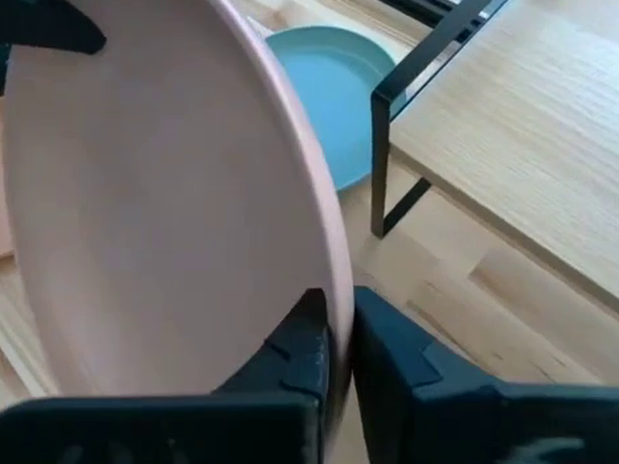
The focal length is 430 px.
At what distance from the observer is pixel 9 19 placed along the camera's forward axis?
0.454 ft

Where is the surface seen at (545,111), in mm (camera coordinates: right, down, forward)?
(117, -60, 214)

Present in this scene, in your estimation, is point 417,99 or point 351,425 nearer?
point 417,99

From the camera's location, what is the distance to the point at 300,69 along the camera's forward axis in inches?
16.78

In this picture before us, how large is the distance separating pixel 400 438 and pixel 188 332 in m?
0.096

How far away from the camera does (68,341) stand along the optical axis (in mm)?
167

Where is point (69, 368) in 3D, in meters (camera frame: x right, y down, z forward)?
(-0.095, 0.054, 0.166)

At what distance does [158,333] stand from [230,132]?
0.263 ft

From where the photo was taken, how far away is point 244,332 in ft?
0.415

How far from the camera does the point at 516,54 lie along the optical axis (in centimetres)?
22.8

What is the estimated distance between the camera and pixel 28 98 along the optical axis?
16.2 cm

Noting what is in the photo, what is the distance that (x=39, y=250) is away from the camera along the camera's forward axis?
0.560 ft

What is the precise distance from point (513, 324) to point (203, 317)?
0.264m

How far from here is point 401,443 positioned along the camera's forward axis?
6.4cm

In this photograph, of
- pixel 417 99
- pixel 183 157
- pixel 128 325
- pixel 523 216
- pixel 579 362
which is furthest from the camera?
pixel 579 362

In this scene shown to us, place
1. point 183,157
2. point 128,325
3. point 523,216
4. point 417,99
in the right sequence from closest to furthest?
point 183,157 < point 128,325 < point 523,216 < point 417,99

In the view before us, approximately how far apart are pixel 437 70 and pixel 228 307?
176mm

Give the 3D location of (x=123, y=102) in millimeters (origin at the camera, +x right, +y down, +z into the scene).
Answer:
(-65, -45, 147)

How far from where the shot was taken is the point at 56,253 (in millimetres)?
170

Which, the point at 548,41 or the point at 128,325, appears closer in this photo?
the point at 128,325

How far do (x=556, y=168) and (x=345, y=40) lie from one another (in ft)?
0.910

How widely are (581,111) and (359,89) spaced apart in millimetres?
230

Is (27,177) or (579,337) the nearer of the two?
(27,177)
